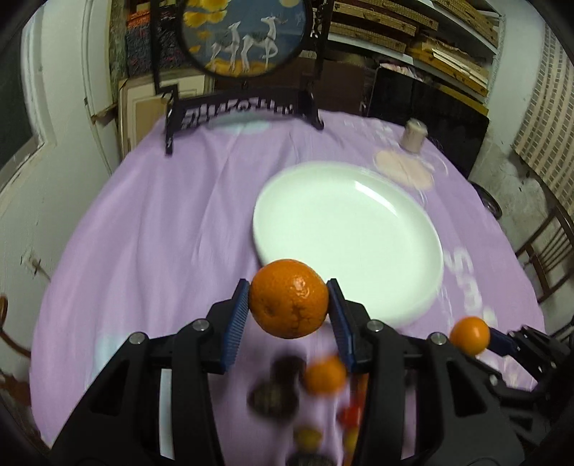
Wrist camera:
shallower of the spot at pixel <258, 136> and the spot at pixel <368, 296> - The spot at pixel <368, 296>
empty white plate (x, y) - <344, 229>
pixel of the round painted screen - <244, 39>
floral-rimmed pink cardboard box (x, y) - No floral-rimmed pink cardboard box visible
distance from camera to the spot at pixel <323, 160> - 41.8 centimetres
